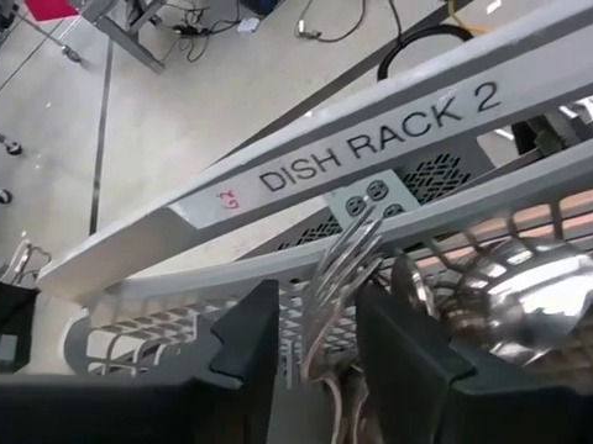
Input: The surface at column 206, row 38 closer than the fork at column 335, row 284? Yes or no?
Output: No.
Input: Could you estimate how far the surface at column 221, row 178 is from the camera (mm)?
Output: The camera is 91 millimetres from the surface at column 221, row 178.
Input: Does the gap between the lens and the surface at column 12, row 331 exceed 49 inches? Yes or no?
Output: Yes.
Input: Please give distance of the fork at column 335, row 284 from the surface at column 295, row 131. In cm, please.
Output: I get 6.0 centimetres.
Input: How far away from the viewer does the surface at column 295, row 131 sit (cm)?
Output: Somewhere near 8.2 centimetres.
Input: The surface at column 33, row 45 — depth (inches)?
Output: Roughly 175.3 inches.
